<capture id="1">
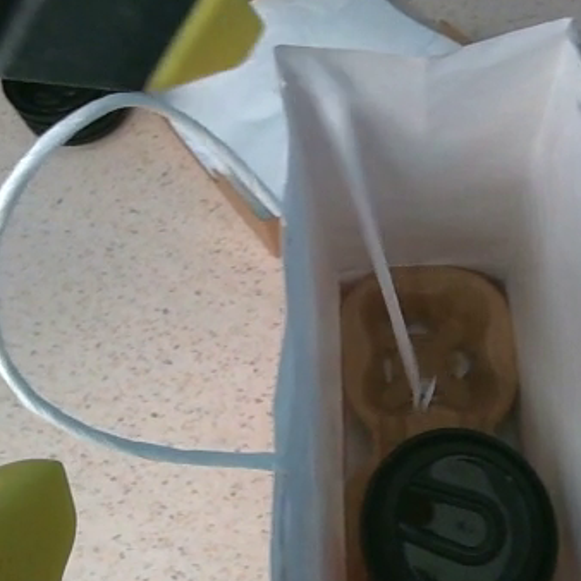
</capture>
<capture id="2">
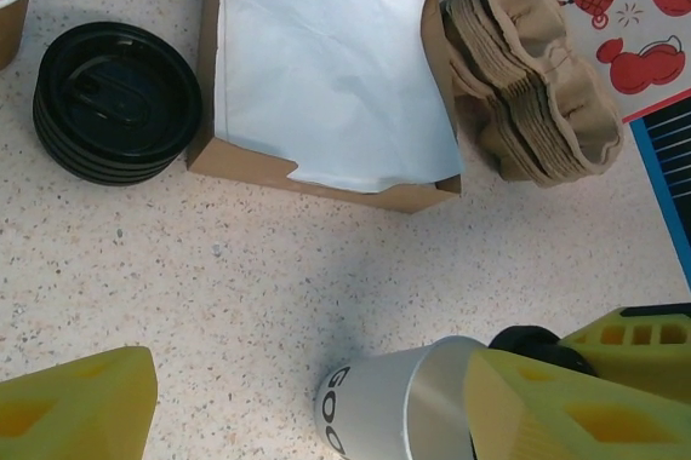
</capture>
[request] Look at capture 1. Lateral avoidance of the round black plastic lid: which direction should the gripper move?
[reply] left
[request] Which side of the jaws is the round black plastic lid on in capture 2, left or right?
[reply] left
